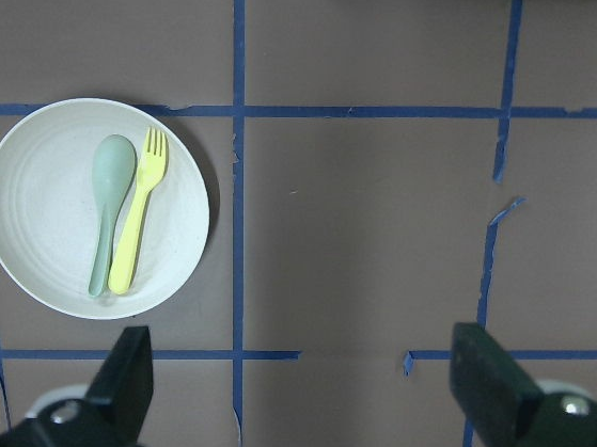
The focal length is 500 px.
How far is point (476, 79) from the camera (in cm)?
43.8
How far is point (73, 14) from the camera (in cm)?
42.4
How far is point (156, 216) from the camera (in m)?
0.462
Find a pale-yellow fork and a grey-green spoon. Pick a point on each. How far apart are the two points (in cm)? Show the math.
Pale-yellow fork: pixel (139, 224), depth: about 45.5 cm
Grey-green spoon: pixel (107, 204), depth: about 45.0 cm
Difference in the image plane: about 3.3 cm
Depth difference = 45.5 - 45.0 = 0.5 cm
Total distance = sqrt(difference in the image plane^2 + depth difference^2) = sqrt(3.3^2 + 0.5^2) = 3.3 cm
